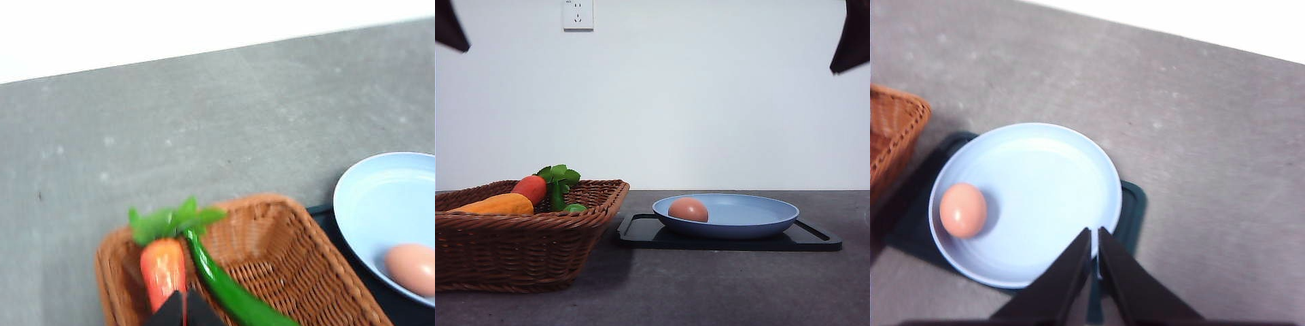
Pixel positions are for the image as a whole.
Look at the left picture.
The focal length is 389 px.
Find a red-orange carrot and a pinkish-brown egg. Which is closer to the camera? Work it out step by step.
Red-orange carrot: pixel (163, 270), depth: about 31.6 cm
Pinkish-brown egg: pixel (418, 268), depth: about 35.0 cm
Depths: 31.6 < 35.0
Closer to the camera: red-orange carrot
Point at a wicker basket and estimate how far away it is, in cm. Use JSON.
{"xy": [273, 249], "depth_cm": 38.6}
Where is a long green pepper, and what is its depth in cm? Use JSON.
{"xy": [264, 322], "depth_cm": 31.6}
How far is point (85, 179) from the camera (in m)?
0.491
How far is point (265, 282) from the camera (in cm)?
37.2
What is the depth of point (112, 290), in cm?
30.4
